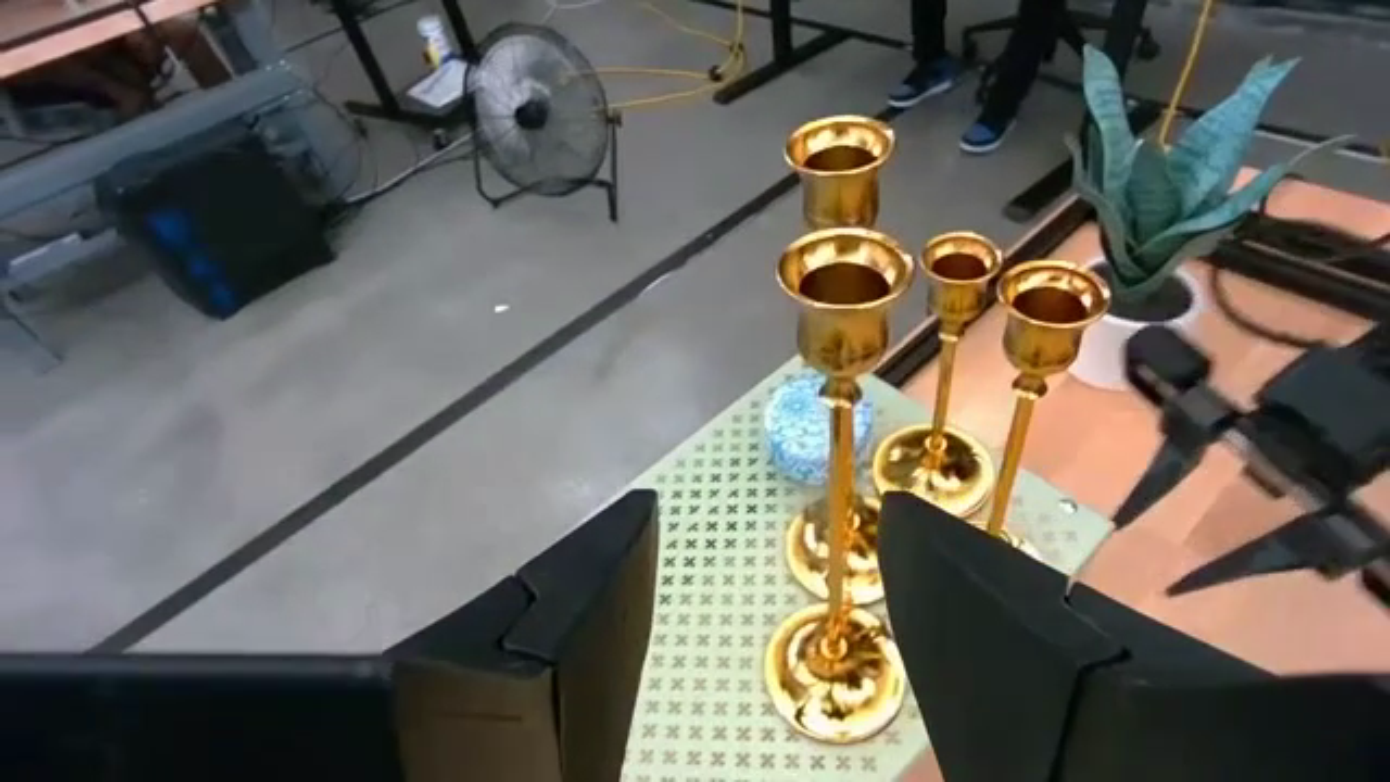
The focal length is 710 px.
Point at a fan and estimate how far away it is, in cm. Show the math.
Position in the image: (548, 120)
Edges: (474, 118), (617, 124)
Apparent size = √((617 − 474)² + (124 − 118)²) = 143 px
Physical size ≈ 47.7 cm
Depth = focal length × physical size ÷ apparent size = 710 × 47.7 ÷ 143 = 236.8 cm
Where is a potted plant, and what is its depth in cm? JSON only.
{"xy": [1156, 187], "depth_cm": 50.7}
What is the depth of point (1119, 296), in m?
0.565
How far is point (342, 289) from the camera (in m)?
2.403
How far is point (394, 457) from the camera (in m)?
1.852
